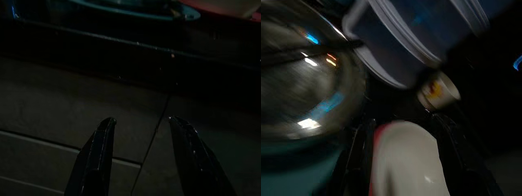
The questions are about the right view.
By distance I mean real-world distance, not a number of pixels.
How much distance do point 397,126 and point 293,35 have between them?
7.13 inches

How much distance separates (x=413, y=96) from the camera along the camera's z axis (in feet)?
1.393

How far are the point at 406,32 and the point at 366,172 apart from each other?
0.929 ft

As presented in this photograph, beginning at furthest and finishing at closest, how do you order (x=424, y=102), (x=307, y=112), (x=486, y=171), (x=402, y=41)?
1. (x=424, y=102)
2. (x=402, y=41)
3. (x=307, y=112)
4. (x=486, y=171)

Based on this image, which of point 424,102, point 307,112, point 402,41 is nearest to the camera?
point 307,112

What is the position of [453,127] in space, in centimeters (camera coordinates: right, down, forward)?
(3.2, 1.8, 8.7)

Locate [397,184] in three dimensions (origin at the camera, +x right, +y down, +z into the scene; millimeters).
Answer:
(7, 114, 206)

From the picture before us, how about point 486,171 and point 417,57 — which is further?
point 417,57

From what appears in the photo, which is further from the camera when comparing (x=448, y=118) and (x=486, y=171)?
(x=448, y=118)

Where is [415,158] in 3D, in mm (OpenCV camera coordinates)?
(36, 99, 253)

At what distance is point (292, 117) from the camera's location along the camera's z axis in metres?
0.145

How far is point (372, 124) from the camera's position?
0.098 m

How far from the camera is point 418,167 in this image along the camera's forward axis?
24.8 cm

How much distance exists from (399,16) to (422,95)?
206mm

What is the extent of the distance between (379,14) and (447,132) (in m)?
0.261

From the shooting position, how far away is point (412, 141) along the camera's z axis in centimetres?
26.1

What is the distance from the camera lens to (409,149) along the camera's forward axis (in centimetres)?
25.3

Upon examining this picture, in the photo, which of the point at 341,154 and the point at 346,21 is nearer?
the point at 341,154

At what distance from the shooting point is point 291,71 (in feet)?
0.552

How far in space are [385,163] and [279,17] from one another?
0.219 metres

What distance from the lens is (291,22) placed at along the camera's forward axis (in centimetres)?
20.3

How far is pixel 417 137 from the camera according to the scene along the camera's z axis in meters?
0.272
